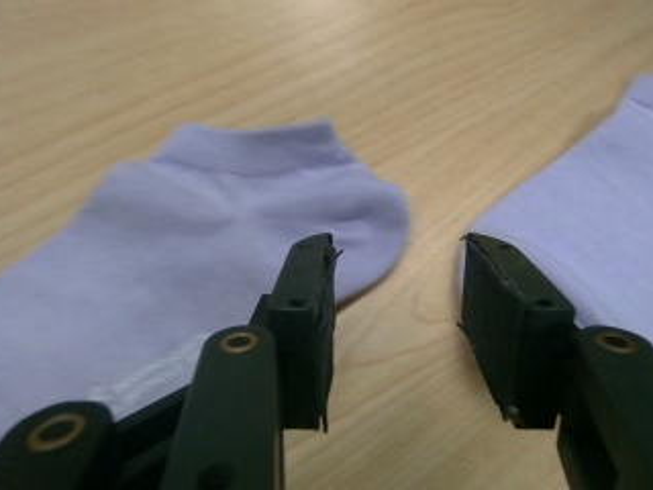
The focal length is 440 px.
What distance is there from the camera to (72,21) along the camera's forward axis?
202 mm

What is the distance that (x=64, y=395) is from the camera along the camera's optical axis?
0.131 metres

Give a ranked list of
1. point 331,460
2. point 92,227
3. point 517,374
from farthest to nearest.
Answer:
point 92,227, point 331,460, point 517,374

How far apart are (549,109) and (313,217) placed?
0.385 feet

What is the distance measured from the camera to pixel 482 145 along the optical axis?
0.177 metres

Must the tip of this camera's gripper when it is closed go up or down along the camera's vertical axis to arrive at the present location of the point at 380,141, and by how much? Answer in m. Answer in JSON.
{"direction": "up", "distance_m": 0.049}

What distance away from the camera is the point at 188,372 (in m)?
0.136

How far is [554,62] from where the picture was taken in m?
0.198

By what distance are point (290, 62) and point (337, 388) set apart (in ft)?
0.454

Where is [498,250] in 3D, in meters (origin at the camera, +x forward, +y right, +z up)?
(0.093, 0.037, -0.001)

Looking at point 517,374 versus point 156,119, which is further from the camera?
point 156,119

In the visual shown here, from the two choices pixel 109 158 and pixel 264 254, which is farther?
pixel 109 158

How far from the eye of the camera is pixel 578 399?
0.066 meters

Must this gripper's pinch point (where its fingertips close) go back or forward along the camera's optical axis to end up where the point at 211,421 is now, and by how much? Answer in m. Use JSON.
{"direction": "back", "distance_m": 0.056}

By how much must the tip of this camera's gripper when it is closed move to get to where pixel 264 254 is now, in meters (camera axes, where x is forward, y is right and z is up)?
(0.035, -0.037, 0.005)

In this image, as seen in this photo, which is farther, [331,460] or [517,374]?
[331,460]

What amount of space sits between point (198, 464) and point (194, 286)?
0.100m

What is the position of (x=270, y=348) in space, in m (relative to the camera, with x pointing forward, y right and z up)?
(0.071, -0.009, -0.016)

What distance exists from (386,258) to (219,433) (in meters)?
0.104

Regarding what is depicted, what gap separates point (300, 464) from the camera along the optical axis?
128mm

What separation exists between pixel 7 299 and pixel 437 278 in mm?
140

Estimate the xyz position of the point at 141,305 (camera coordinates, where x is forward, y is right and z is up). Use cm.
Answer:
(14.4, -5.8, -1.9)

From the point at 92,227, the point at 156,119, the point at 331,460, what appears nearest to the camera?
the point at 331,460

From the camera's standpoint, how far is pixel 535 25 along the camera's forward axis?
208 mm

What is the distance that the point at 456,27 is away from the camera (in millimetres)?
206

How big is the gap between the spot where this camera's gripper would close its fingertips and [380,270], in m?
0.037

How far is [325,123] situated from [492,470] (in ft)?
0.412
